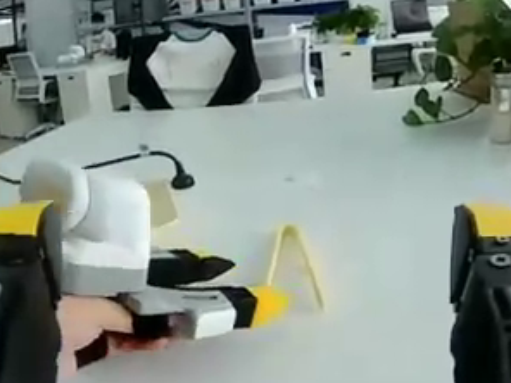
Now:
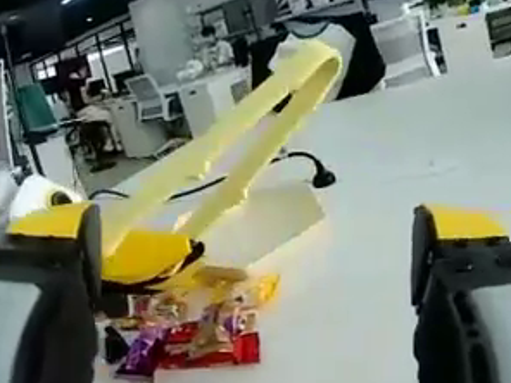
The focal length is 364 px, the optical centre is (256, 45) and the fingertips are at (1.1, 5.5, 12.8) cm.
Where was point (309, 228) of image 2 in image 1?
[161, 227]
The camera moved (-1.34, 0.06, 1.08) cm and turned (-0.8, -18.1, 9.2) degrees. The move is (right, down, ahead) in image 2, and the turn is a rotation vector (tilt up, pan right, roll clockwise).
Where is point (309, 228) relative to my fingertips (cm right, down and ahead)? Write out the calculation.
In image 1: (161, 227)
Lens distortion: too large to triangulate
Depth by eye ≈ 35.0 cm
Right of the camera ≈ 5.7 cm
Down from the camera ≈ 19.5 cm
From the fingertips = (right, down, depth) - fingertips = (5.7, 19.5, 35.0) - (1.1, 5.5, 12.8) = (4.6, 14.0, 22.2) cm
Would the fingertips close on that exact spot? no
